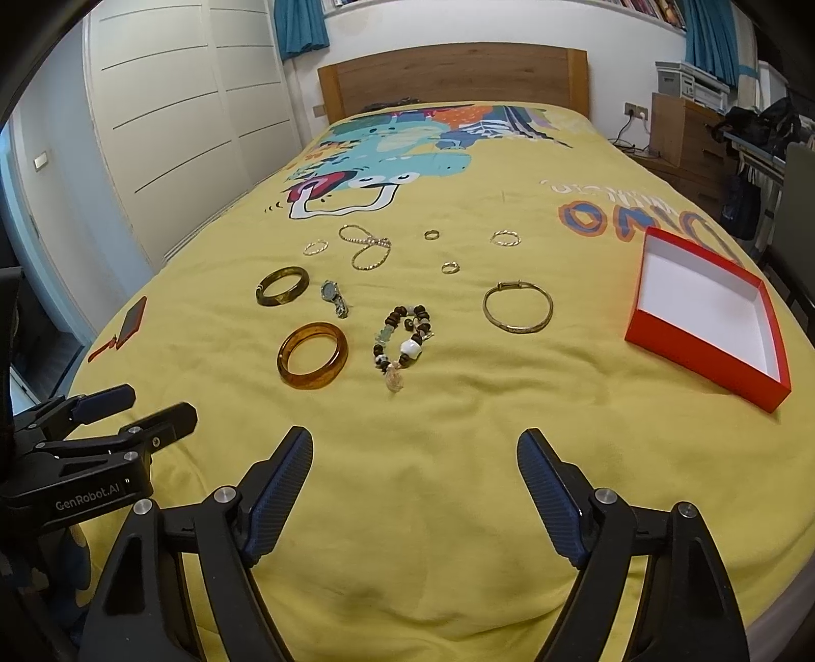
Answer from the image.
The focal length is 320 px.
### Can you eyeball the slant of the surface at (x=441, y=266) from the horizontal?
0 degrees

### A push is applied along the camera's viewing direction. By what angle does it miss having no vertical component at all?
44 degrees

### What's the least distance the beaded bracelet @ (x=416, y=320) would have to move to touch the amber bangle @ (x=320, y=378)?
3 cm

